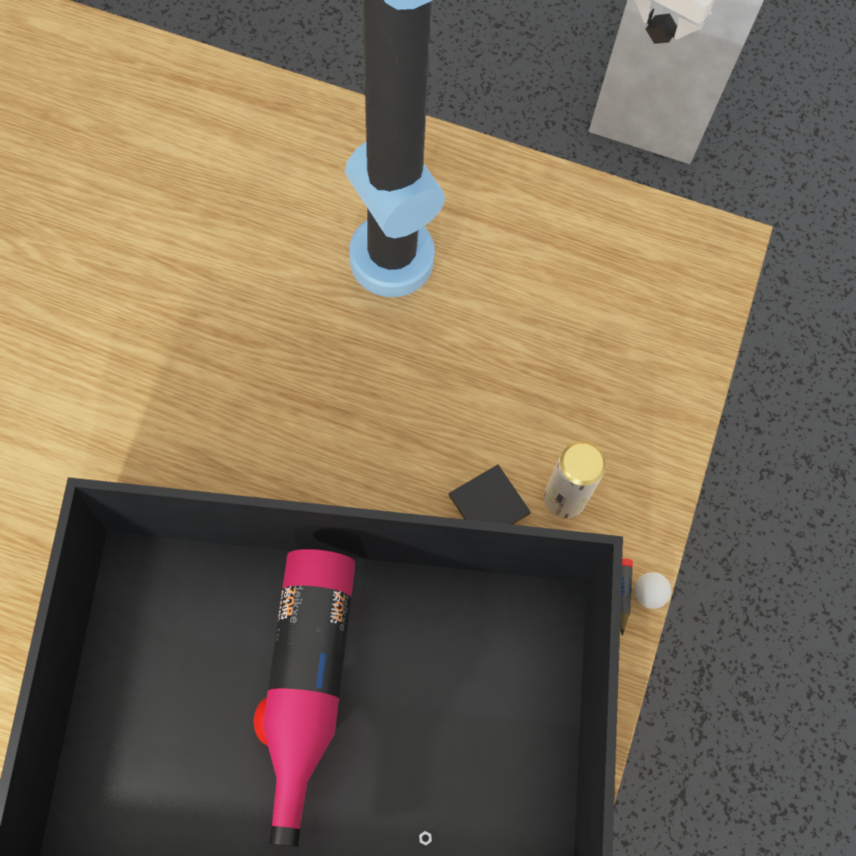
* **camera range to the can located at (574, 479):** 1.31 meters
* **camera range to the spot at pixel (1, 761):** 1.30 meters
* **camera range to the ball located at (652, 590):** 1.37 meters
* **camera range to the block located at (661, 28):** 1.40 meters
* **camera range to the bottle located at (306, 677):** 1.21 meters
